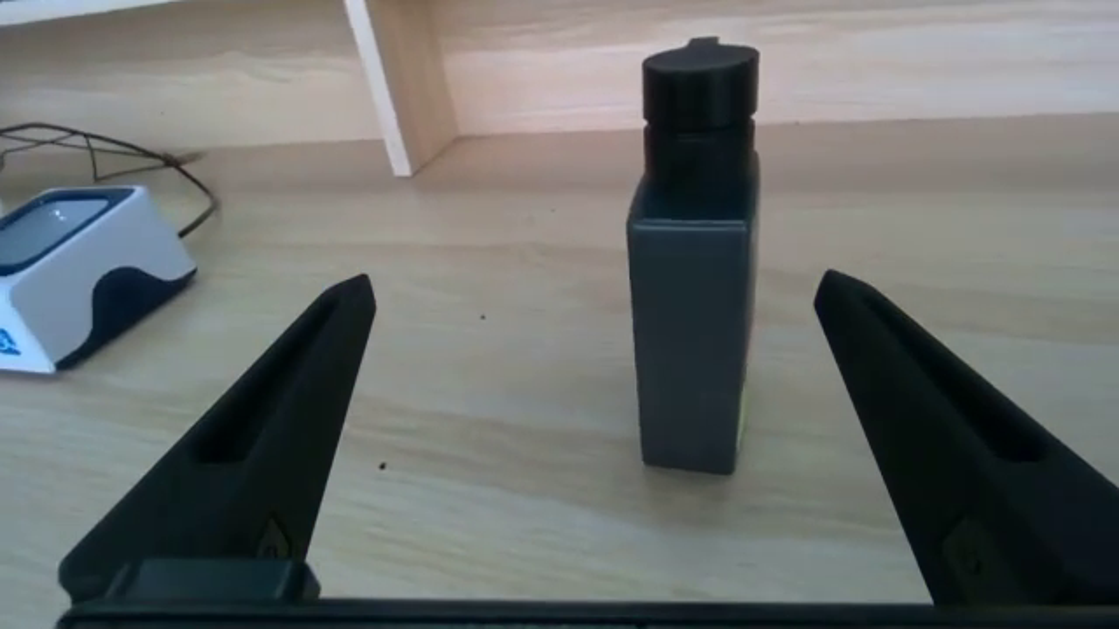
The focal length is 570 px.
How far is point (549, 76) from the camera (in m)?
0.520
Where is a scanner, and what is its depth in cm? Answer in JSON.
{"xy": [79, 271], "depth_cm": 33.3}
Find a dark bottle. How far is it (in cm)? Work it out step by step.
Position in the image: (695, 299)
Edges: (629, 252), (756, 257)
Size in pixels = sqrt((756 - 629)**2 + (257 - 252)**2) = 127 px
Physical size ~ 3.4 cm
Depth = focal length * physical size / size in pixels = 570 * 3.4 / 127 = 15.3 cm
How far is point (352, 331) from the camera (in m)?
0.108
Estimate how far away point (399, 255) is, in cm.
38.5
